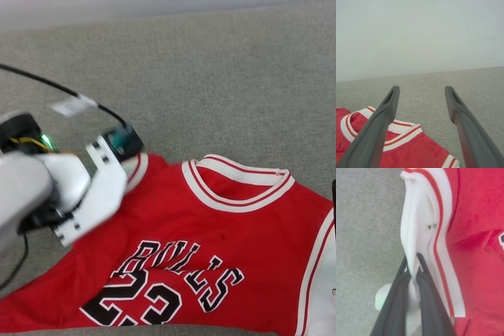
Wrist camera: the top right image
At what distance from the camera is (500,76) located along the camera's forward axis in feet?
1.096

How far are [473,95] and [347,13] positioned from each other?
620 mm

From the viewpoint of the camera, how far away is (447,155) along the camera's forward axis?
0.161 metres

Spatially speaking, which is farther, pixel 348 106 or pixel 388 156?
pixel 348 106

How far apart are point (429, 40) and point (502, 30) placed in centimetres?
31.4

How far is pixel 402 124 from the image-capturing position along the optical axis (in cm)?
21.7

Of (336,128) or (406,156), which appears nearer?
(406,156)

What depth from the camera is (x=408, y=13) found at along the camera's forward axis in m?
0.478

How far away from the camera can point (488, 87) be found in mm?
293

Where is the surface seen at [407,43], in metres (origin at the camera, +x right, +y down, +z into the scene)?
(-0.060, -0.196, 0.542)

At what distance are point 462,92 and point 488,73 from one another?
14.2cm

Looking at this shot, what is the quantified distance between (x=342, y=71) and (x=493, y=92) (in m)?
0.753

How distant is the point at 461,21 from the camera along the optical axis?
1.551 ft

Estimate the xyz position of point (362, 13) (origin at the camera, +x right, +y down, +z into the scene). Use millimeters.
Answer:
(-257, -316, 497)

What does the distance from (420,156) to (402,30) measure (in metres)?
0.500

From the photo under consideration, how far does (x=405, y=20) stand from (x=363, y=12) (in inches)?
7.56

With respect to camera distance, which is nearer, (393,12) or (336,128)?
(336,128)

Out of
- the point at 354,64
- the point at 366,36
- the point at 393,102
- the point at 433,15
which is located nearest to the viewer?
the point at 393,102

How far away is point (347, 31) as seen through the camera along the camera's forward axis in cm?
54.5

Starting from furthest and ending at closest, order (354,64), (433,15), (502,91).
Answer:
(354,64) → (433,15) → (502,91)

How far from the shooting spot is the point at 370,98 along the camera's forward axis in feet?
1.065

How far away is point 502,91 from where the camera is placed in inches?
10.68

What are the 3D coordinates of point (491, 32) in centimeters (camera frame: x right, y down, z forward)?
(30.7, -22.3, 48.0)
